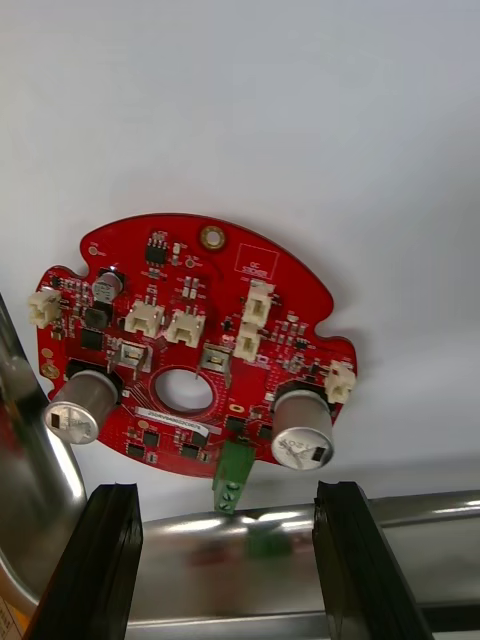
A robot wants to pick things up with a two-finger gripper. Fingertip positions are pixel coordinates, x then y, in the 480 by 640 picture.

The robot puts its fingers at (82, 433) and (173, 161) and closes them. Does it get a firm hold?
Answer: Yes

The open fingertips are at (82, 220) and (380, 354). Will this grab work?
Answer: Yes

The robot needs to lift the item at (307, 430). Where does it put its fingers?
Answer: [[185, 439], [279, 202]]

